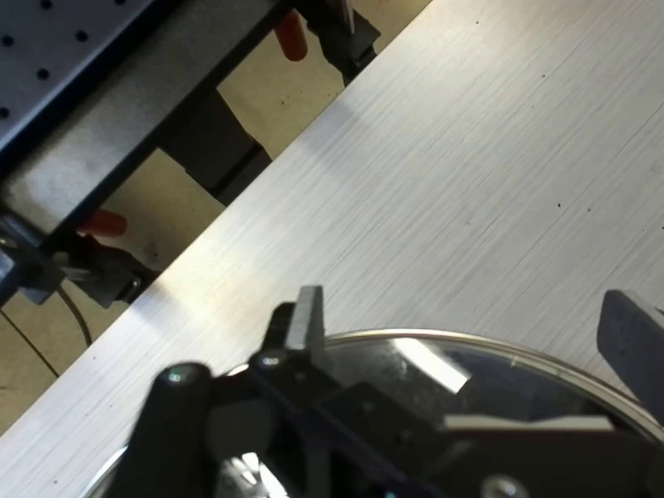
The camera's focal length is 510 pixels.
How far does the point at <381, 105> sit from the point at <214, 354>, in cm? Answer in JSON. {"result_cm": 16.8}
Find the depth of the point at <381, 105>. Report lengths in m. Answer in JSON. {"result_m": 0.292}
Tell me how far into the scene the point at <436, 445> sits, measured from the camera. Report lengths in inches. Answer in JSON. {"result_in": 3.3}
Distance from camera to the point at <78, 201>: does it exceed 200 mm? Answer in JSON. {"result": true}
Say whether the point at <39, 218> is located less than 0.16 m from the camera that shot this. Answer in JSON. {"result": false}
